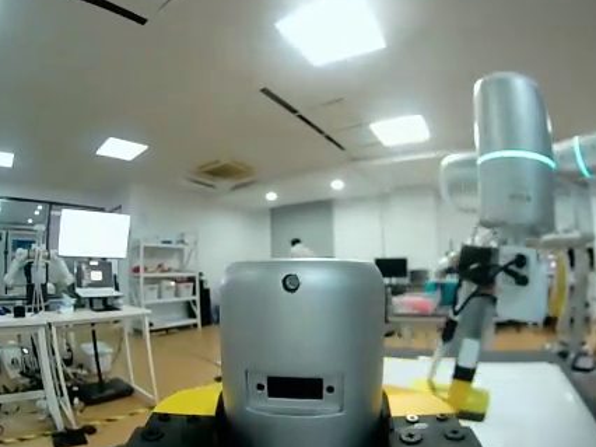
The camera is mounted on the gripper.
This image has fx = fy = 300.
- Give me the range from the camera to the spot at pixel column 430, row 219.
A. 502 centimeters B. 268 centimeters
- A
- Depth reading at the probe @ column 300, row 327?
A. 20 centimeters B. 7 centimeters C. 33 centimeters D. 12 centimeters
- B
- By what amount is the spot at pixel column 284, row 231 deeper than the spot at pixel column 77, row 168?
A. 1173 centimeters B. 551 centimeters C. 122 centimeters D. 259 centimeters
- D
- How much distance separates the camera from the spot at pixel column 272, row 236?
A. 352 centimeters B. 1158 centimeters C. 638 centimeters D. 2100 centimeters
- C
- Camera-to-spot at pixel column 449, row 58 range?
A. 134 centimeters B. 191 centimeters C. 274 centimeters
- B
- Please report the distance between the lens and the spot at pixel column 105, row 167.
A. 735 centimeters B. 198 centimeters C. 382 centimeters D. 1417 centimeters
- C
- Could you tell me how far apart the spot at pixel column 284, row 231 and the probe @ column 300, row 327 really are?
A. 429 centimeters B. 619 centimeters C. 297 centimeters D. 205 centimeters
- B
